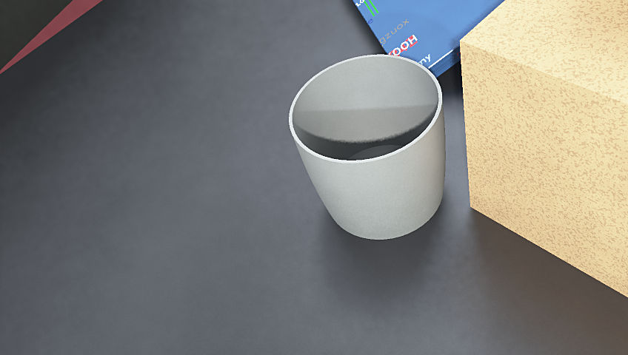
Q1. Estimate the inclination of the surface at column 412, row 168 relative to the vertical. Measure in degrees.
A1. 1°

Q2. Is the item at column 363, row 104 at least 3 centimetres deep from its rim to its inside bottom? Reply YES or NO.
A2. YES

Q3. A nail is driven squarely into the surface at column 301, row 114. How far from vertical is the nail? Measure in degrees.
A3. 90°

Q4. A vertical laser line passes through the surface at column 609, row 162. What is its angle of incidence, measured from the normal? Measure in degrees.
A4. 90°

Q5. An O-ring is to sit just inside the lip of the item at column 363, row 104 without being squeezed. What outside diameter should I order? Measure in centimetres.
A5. 6 centimetres

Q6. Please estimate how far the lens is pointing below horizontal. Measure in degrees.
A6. 48°

